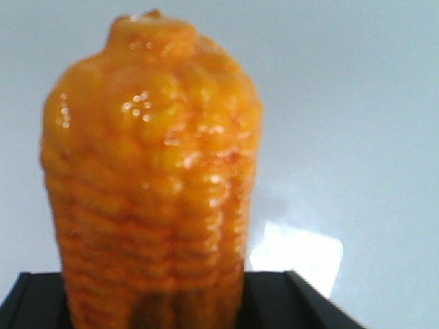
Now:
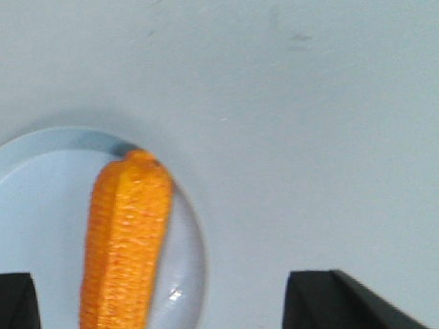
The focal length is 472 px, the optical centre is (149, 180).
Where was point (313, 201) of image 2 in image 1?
out of view
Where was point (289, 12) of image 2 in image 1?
out of view
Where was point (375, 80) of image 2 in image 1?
out of view
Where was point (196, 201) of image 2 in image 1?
out of view
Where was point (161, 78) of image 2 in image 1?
out of view
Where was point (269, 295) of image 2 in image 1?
out of view
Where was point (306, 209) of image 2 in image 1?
out of view
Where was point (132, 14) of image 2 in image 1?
out of view
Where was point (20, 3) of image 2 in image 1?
out of view
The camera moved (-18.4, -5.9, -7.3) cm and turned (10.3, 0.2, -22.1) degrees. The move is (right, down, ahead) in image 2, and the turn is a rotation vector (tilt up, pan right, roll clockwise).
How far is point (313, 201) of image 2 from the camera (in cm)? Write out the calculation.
In image 1: out of view, so can't triangulate
Depth by eye ≈ 28.6 cm
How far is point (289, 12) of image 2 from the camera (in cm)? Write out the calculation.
In image 1: out of view, so can't triangulate
Depth by eye ≈ 28.9 cm
